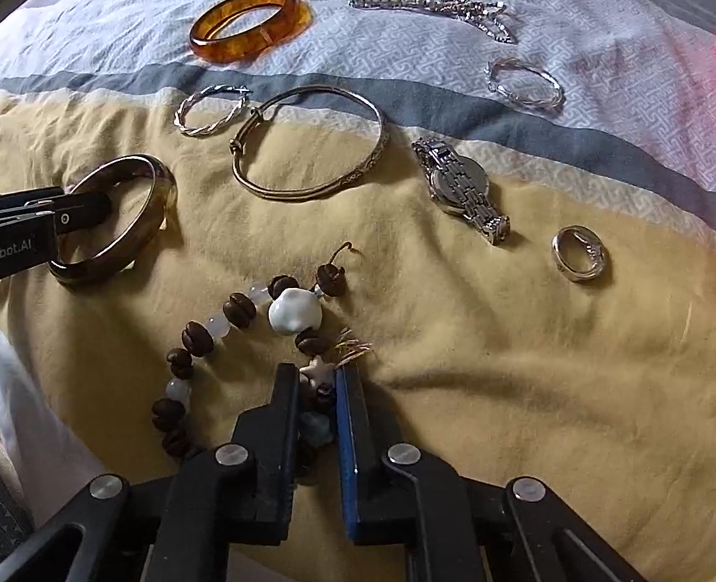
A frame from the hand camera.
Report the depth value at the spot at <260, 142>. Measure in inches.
6.5 inches.
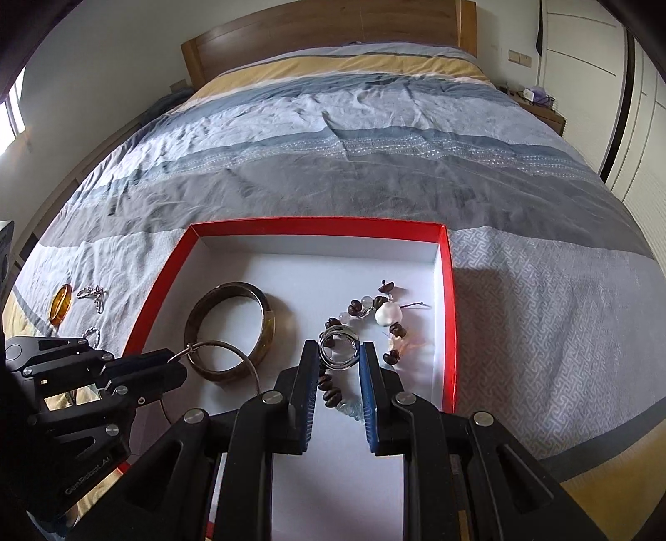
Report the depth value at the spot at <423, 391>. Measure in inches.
5.2 inches.
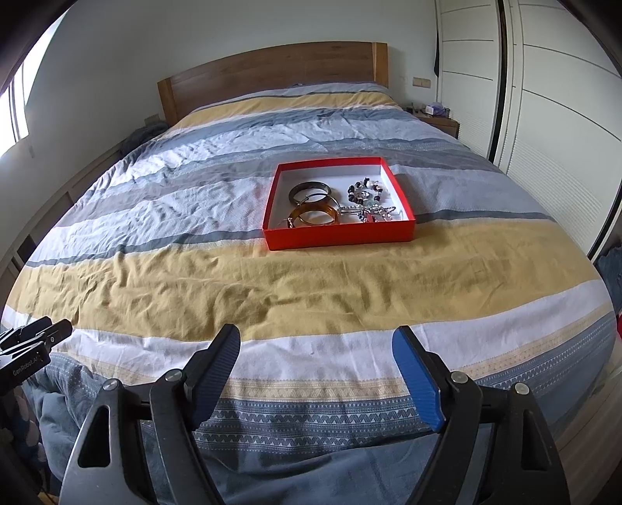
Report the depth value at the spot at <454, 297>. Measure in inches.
9.5 inches.
